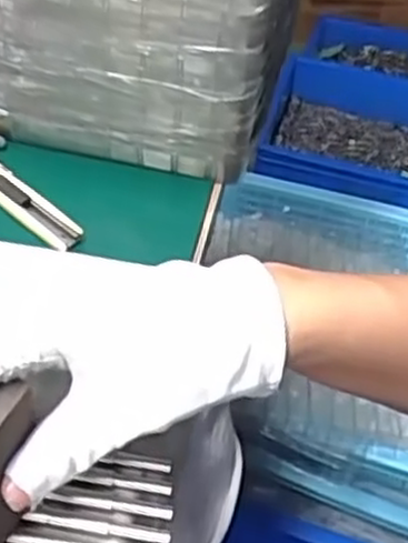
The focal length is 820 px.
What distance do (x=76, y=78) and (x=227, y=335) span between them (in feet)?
0.624

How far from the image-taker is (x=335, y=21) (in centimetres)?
182.7

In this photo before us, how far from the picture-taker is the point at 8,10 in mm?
409

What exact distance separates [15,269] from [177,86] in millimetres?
128

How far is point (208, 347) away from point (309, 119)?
1.219m

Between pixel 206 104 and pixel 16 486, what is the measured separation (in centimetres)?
22.9

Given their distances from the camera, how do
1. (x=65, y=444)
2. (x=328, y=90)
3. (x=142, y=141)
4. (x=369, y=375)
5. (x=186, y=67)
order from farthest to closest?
(x=328, y=90) > (x=142, y=141) > (x=186, y=67) > (x=369, y=375) > (x=65, y=444)

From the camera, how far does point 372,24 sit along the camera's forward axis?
177.3 centimetres

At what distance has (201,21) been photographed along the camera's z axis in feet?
1.295

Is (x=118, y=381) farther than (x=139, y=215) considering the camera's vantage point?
No

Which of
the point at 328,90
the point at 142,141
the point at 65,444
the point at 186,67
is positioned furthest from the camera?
the point at 328,90

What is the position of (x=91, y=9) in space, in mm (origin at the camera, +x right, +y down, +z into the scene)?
(-56, -133, 401)

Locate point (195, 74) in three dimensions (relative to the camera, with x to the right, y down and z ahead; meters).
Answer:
(-0.005, -0.102, 0.418)

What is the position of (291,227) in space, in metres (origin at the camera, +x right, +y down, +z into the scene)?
(0.092, -0.048, 0.874)

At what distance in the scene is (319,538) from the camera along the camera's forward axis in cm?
79.4

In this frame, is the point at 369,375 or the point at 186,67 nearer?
the point at 369,375

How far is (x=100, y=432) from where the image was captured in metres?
0.296

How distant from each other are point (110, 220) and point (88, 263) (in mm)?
102

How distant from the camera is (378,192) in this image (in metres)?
1.286

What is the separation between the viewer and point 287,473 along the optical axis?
0.769 meters

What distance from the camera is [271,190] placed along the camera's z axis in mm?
866

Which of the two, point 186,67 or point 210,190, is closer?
point 186,67

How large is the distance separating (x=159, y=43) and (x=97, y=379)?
18.0 centimetres
